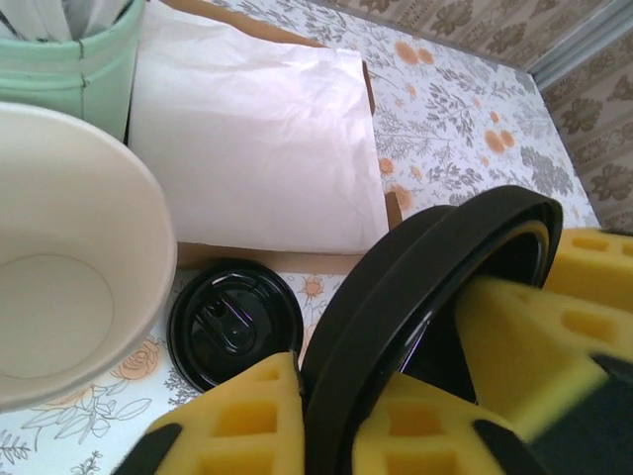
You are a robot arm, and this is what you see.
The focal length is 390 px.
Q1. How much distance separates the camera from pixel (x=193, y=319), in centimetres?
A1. About 25 cm.

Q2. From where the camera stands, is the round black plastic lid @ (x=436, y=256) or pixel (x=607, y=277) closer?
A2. The round black plastic lid @ (x=436, y=256).

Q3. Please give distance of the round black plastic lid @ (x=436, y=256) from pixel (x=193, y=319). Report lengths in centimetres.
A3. About 21 cm.

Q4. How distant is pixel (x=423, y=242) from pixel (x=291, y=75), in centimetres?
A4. About 31 cm.

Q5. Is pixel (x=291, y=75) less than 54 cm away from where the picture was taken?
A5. Yes.

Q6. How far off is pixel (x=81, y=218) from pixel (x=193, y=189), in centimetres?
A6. About 10 cm.

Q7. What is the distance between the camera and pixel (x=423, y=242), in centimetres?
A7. About 7 cm.

